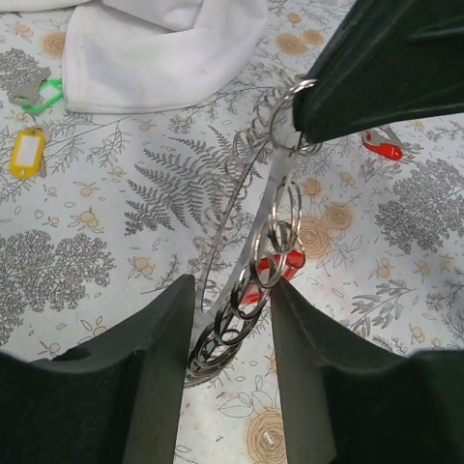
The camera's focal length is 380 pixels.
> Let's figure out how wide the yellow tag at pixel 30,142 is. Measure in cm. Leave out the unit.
2
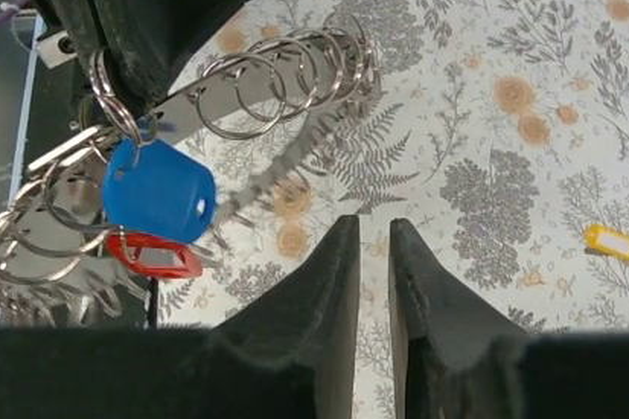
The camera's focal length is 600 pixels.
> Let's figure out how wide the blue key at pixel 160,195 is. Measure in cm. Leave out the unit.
3
